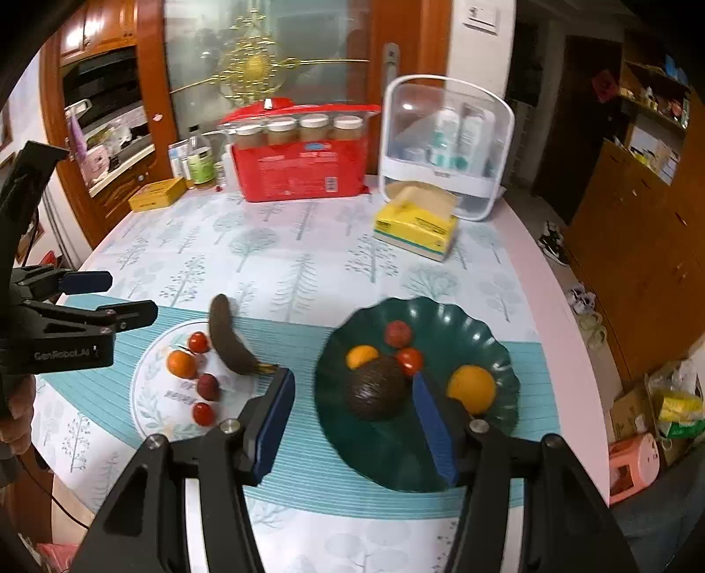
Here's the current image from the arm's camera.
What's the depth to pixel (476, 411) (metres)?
around 0.246 m
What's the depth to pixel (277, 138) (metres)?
around 0.455 m
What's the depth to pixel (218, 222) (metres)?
around 0.525 m
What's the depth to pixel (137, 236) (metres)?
around 0.512 m
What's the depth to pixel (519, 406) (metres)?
around 0.279 m
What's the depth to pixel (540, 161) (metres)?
around 2.213 m
